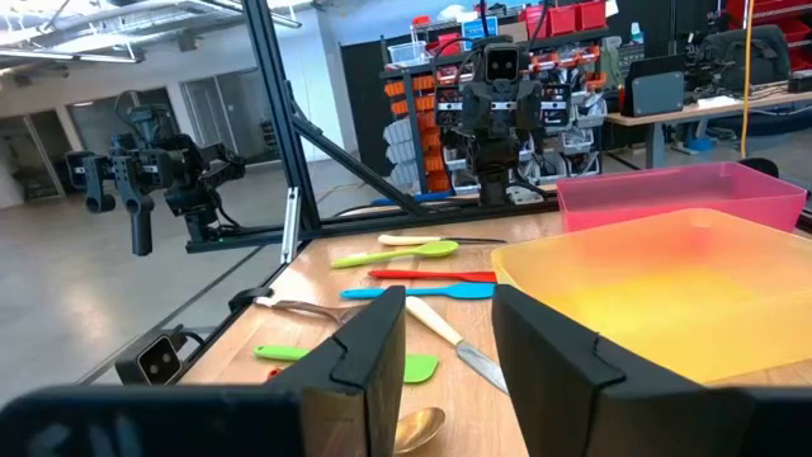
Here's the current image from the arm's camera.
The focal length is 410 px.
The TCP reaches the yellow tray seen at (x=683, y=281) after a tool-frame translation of 290 millimetres to the right, 153 millimetres down and 304 millimetres forward.
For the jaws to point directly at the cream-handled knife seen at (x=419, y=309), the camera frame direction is down.
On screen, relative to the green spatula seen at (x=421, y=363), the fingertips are higher.
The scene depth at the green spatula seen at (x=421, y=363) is 390 millimetres.
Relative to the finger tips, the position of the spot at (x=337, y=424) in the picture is lower.
